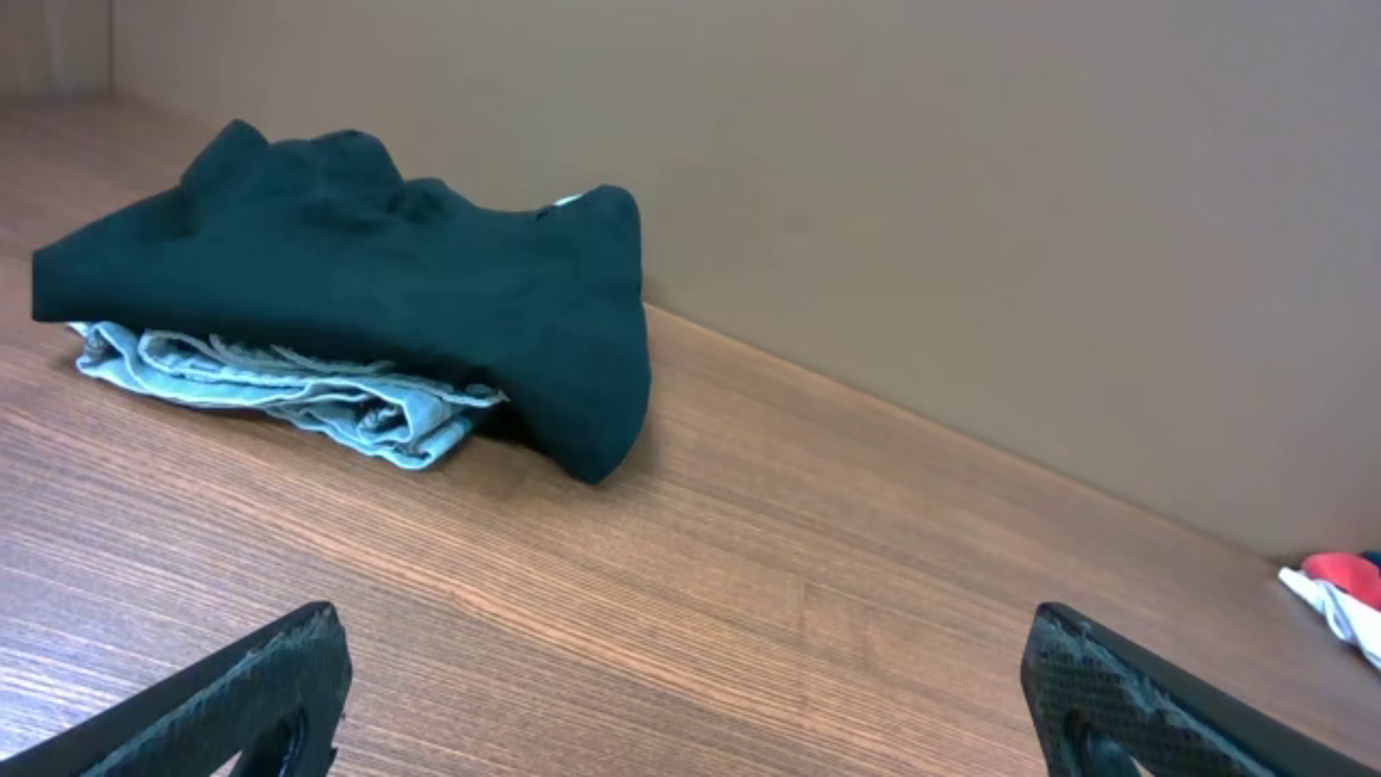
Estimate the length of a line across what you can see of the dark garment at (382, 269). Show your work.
Real span ≈ 26.6 cm
Edge pixels: (147, 201), (646, 347)
Span in the image = sqrt((646 - 147)^2 + (347 - 201)^2) = 520 px
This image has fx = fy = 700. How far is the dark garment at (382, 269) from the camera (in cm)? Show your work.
Depth = focal length * real span / span in the image = 700 * 26.6 / 520 = 35.8 cm
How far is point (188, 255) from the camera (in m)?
0.32
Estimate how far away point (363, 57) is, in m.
0.56
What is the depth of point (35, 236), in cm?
38.8
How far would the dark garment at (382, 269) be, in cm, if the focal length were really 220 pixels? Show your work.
Depth = focal length * real span / span in the image = 220 * 26.6 / 520 = 11.3 cm
